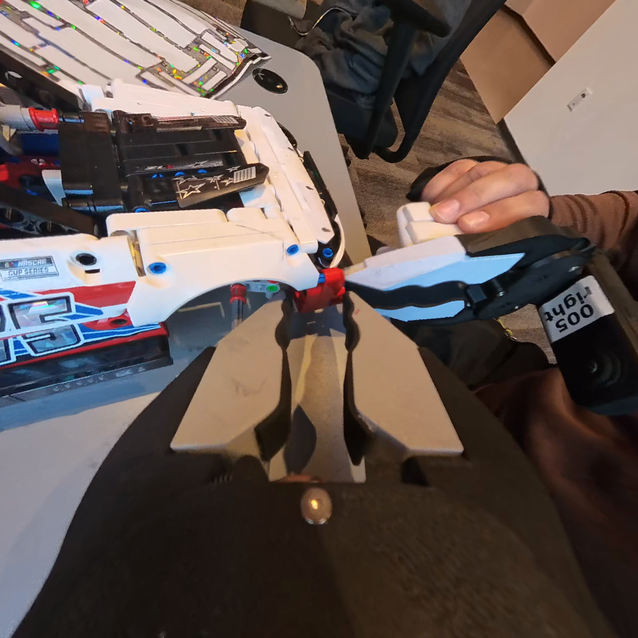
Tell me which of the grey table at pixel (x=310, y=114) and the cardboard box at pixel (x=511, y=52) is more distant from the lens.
The cardboard box lies farther out.
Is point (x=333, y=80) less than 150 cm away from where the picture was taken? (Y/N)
Y
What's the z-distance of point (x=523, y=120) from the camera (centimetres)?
219.0 cm or so.
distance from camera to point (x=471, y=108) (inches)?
I'd say 91.0 in.
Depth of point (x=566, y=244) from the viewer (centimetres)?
14.7 cm from the camera.
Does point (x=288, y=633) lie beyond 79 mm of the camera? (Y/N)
N
